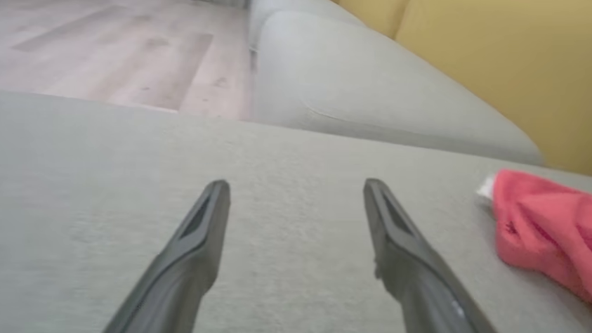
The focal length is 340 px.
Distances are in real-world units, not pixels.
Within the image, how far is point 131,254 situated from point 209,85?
1355mm

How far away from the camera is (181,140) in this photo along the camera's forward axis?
12.85 inches

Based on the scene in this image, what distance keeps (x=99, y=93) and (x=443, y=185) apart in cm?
120.8

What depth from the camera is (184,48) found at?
6.027 feet

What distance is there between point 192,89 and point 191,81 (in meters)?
0.082

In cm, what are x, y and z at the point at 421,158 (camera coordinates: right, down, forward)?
(15.0, -1.0, 41.4)

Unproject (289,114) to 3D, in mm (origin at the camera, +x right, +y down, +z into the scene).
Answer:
(-12, -95, 631)

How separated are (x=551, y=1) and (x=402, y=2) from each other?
864mm

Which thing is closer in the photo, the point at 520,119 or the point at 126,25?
the point at 520,119

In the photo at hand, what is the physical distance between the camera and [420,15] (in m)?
1.414

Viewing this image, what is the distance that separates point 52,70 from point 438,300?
5.085ft

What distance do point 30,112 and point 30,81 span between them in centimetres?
105.6

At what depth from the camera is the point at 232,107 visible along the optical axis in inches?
52.38

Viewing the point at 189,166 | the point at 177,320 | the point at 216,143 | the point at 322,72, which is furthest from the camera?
the point at 322,72

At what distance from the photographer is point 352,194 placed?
301mm

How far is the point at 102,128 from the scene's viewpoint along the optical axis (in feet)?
1.041

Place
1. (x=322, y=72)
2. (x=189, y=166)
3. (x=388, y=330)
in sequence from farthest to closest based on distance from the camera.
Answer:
(x=322, y=72) > (x=189, y=166) > (x=388, y=330)

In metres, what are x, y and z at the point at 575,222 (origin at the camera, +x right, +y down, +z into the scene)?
(0.203, 0.041, 0.245)

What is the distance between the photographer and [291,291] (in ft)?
0.661

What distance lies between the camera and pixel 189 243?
0.080 meters

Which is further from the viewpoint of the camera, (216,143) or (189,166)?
(216,143)

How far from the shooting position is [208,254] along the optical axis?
0.081 m
